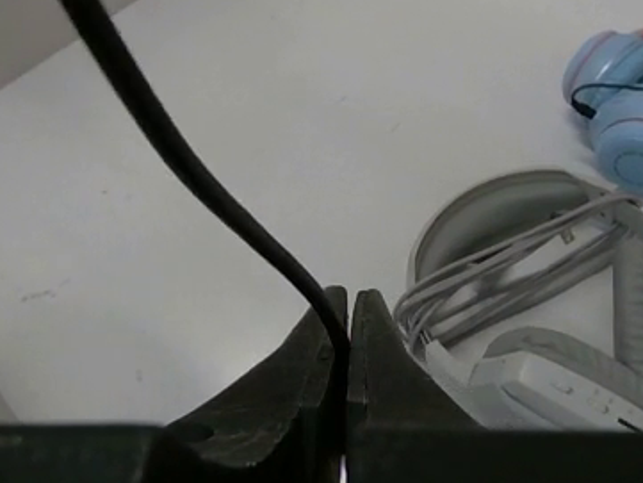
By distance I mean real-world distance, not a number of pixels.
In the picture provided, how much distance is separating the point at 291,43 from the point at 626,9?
1.086ft

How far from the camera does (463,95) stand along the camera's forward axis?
2.045ft

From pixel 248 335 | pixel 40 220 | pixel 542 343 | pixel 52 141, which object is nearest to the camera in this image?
pixel 542 343

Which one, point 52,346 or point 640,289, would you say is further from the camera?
point 52,346

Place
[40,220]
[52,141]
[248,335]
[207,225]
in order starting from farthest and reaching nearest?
1. [52,141]
2. [40,220]
3. [207,225]
4. [248,335]

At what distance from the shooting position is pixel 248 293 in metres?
0.550

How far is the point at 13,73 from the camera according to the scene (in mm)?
747

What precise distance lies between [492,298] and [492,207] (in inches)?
2.66

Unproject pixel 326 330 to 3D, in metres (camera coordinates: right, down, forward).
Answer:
(0.001, 0.014, 0.116)

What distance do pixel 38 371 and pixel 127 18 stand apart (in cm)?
41.2

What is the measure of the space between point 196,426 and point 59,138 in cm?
66.7

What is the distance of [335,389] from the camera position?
95mm

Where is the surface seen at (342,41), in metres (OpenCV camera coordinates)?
(0.022, -0.200, 0.693)

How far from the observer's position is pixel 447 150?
1.937 ft

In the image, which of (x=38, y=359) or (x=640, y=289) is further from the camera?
(x=38, y=359)

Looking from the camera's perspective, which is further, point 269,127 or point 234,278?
point 269,127

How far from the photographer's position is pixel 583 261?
503mm

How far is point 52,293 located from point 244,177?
0.183 meters

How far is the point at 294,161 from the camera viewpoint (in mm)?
616

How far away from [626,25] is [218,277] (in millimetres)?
443

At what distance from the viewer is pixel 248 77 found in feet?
2.258

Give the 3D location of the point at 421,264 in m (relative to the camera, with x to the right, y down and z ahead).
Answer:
(0.071, 0.016, 0.492)

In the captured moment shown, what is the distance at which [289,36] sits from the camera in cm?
71.1
